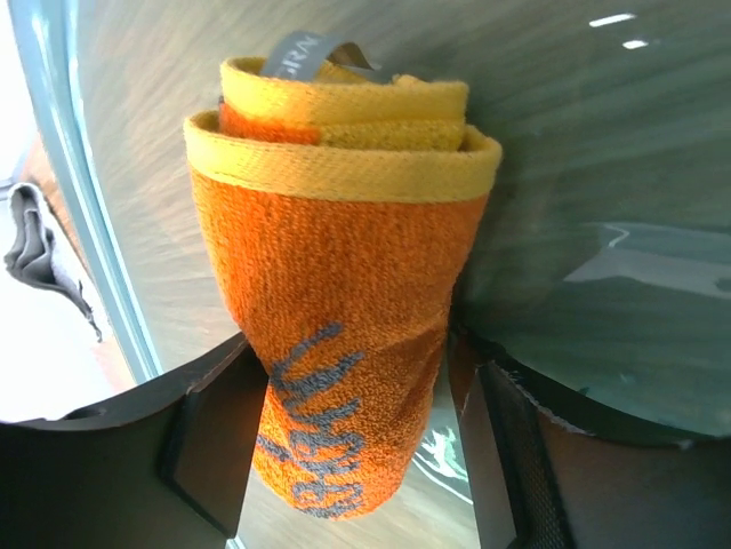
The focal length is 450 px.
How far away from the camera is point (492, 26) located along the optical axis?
106 millimetres

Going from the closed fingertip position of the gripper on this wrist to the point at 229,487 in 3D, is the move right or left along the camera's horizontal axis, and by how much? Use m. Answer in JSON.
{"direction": "left", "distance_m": 0.030}

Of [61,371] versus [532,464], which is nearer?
[532,464]

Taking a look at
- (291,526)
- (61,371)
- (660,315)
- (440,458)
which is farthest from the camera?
(61,371)

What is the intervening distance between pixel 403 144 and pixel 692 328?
0.259 feet

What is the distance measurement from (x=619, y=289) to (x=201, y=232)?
226mm

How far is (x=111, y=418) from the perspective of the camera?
2.54 inches

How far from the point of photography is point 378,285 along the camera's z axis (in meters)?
0.089

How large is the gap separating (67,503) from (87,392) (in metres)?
0.963

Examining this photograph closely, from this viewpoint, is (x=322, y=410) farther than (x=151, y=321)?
No

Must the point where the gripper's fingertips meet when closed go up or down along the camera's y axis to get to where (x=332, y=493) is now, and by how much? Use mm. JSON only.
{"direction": "down", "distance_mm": 46}

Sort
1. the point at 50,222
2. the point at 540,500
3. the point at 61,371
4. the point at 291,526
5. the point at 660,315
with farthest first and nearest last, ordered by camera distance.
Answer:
the point at 61,371 → the point at 50,222 → the point at 291,526 → the point at 660,315 → the point at 540,500

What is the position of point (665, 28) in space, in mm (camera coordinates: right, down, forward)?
(57, -47, 84)

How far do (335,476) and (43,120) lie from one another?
372 mm

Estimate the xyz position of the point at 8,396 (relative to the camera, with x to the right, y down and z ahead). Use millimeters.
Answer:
(-630, 214, 778)

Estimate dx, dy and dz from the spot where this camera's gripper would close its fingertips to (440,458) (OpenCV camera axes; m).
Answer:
(0.034, 0.060, 0.040)

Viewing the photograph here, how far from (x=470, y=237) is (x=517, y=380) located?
3.1 centimetres

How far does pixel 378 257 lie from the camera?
85 millimetres

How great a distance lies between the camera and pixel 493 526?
0.328 ft

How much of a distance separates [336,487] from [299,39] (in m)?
0.116

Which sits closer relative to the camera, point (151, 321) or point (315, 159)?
point (315, 159)

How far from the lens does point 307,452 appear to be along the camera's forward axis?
0.120 meters

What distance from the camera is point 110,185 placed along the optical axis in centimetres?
35.0

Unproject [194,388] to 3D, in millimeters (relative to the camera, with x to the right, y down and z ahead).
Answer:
(-34, 22, 87)

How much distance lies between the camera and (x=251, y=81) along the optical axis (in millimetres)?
77

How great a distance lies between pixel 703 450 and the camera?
0.140ft

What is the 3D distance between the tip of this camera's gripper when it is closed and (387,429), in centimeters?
3.9
